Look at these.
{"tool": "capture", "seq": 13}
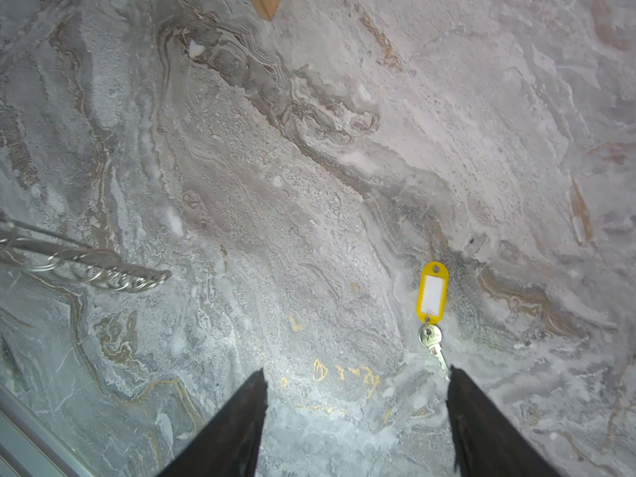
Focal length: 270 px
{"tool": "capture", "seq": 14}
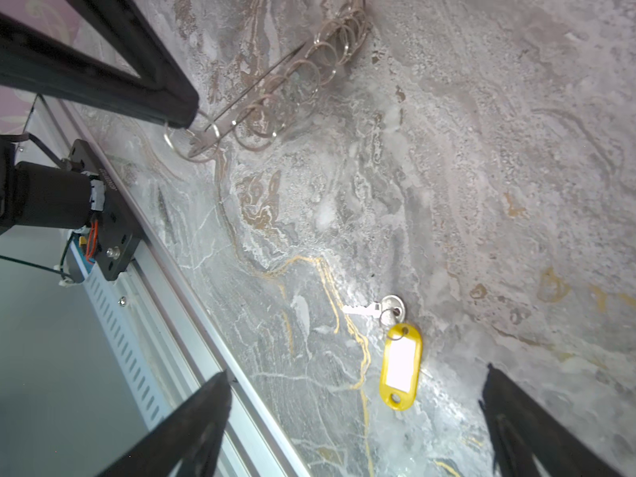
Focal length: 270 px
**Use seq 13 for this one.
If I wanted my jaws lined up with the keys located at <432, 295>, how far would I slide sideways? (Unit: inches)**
The sideways correction needed to align the end effector with the keys located at <432, 295> is 2.6 in right.

